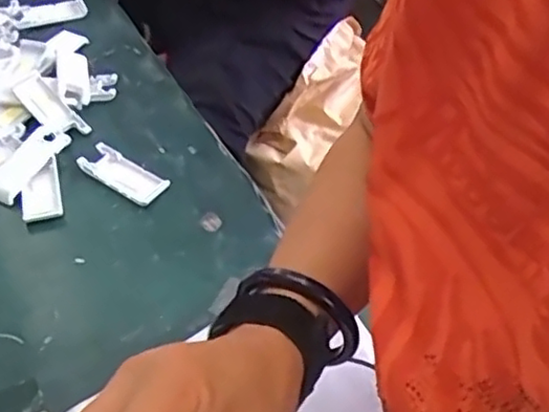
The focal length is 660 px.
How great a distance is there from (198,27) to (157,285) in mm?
521

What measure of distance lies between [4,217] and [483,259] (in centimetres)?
54.2

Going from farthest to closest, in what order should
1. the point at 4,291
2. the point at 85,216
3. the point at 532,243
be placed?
1. the point at 85,216
2. the point at 4,291
3. the point at 532,243

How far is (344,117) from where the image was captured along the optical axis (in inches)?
51.40

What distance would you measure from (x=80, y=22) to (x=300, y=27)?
434mm

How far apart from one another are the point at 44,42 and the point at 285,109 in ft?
1.707

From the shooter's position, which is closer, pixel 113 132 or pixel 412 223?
pixel 412 223

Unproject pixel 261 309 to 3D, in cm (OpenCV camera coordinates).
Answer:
(-0.7, 5.2, 33.0)

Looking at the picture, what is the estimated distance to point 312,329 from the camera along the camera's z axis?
0.317 m

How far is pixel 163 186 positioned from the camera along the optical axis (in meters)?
0.699

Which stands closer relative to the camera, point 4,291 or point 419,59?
point 419,59

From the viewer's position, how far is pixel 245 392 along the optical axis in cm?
26.8

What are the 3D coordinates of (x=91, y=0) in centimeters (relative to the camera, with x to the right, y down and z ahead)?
(-26.8, -29.8, 96.9)

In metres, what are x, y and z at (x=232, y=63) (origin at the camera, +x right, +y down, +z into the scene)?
(-0.071, -0.231, 1.091)

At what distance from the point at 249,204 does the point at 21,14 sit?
0.469 metres

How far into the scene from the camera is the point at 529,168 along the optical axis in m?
0.246

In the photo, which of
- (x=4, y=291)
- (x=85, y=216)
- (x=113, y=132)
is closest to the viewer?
(x=4, y=291)

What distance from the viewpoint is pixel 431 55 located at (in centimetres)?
26.5

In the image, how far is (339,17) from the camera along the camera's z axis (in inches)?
51.75

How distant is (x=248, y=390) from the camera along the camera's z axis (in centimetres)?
26.9

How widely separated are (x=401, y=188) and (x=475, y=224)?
1.37 inches

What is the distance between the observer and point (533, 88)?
242 millimetres

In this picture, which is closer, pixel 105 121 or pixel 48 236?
pixel 48 236
